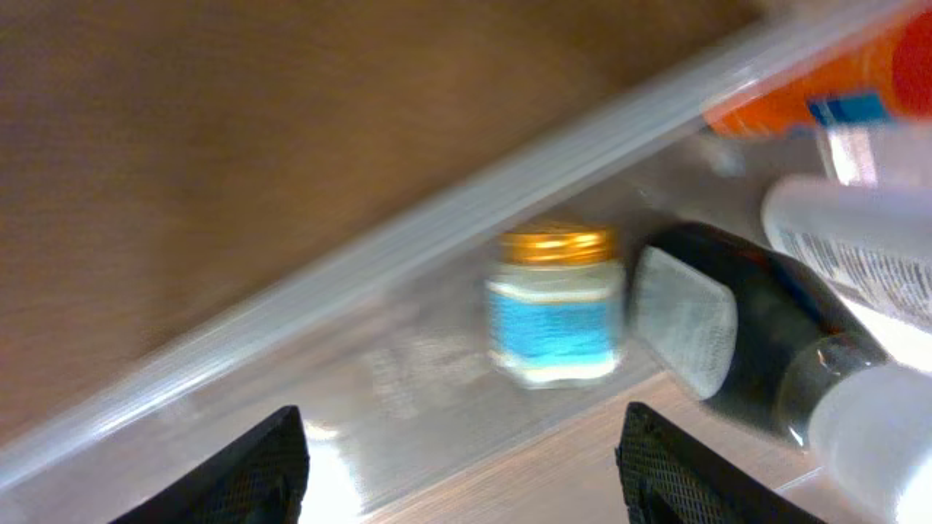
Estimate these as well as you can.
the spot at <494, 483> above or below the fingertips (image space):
below
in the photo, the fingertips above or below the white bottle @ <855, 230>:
below
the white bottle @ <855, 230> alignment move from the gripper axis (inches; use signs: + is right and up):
[4.7, 0.7]
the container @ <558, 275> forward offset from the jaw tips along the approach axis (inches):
2.9
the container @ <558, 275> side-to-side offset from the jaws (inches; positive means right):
1.2
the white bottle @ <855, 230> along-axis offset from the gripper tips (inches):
2.4
